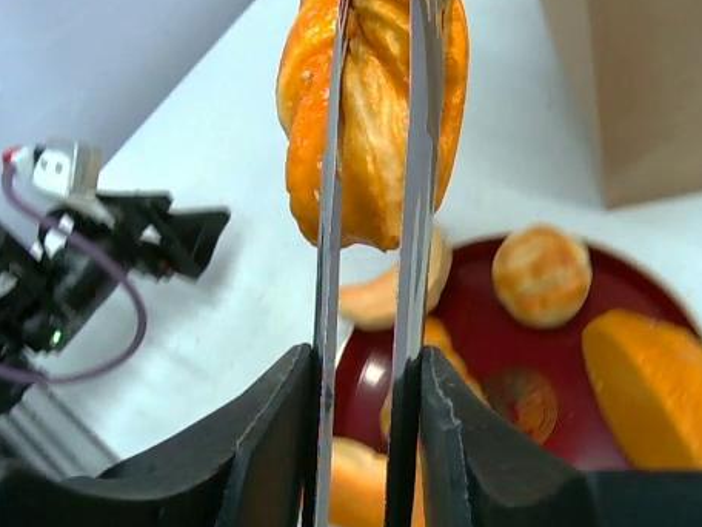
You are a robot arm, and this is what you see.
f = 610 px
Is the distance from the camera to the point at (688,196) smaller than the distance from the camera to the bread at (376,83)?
no
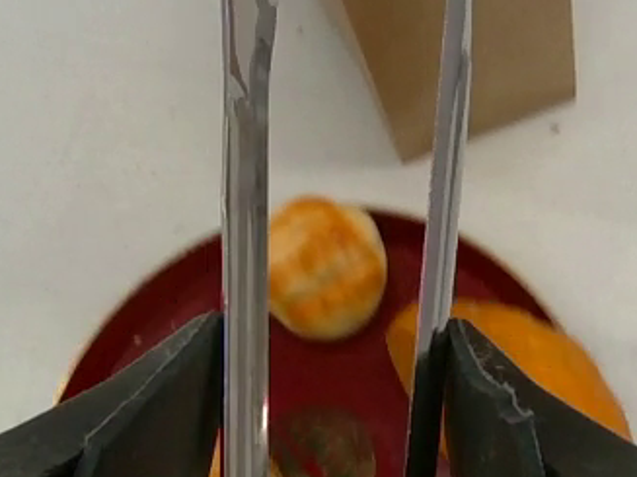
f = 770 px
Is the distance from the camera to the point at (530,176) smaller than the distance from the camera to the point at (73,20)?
yes
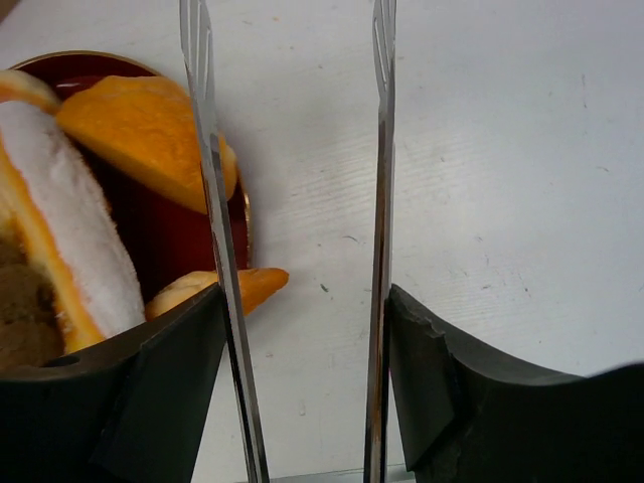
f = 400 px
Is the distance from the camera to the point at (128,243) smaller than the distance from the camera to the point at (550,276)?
no
